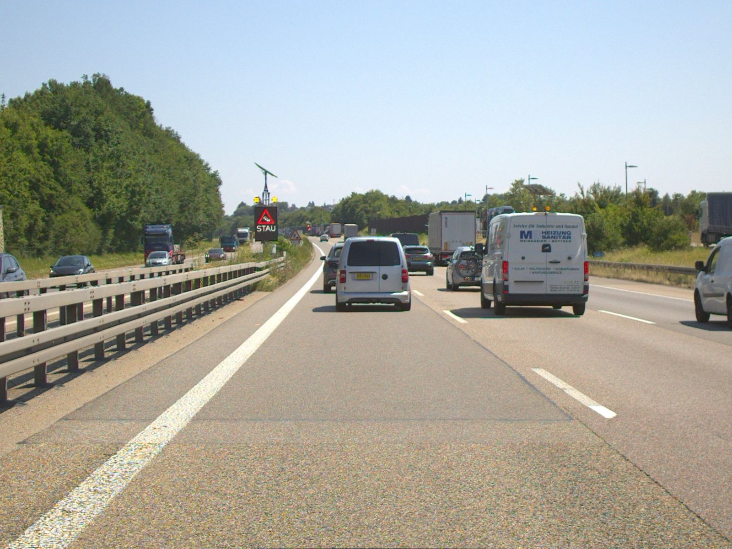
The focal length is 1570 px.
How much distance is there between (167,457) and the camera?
11.4 metres

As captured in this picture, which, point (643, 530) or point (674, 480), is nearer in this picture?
point (643, 530)

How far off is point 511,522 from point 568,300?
80.7ft

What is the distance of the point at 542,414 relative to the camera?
47.2 feet

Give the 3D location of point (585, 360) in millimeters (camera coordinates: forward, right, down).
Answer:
(21164, 2971, 1158)

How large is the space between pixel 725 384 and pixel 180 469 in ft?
28.4

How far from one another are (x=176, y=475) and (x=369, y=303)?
25.5 m

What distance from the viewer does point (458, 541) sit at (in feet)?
26.9

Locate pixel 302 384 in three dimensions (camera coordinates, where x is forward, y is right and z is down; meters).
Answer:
(17.47, -0.71, 1.22)

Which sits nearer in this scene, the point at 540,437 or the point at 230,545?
the point at 230,545

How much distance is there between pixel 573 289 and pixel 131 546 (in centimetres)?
2587

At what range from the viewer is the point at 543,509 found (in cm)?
930

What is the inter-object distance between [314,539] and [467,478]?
2.34 meters

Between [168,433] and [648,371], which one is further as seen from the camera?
[648,371]

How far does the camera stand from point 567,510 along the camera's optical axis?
364 inches

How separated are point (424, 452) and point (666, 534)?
366 centimetres

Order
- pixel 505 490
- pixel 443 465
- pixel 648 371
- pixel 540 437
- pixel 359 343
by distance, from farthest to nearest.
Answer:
1. pixel 359 343
2. pixel 648 371
3. pixel 540 437
4. pixel 443 465
5. pixel 505 490

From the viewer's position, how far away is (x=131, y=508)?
9.20 meters

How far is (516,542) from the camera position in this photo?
8205 mm

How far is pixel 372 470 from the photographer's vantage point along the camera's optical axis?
10856 millimetres

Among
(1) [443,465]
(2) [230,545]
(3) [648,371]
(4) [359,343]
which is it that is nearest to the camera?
(2) [230,545]

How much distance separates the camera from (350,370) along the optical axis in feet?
63.0

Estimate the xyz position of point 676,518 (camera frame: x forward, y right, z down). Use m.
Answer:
(8.91, 1.77, 1.38)
